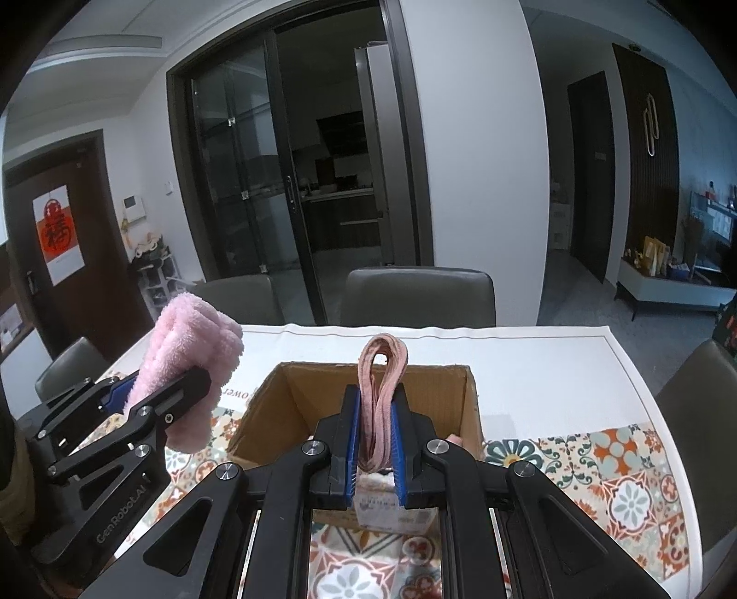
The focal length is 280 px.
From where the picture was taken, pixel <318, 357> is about 0.6 meters away.
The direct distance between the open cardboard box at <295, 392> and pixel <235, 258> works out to 1.7 meters.
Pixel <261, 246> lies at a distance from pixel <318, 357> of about 1.4 meters.
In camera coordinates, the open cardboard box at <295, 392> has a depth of 0.4 meters.
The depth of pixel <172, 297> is 1.7 meters.
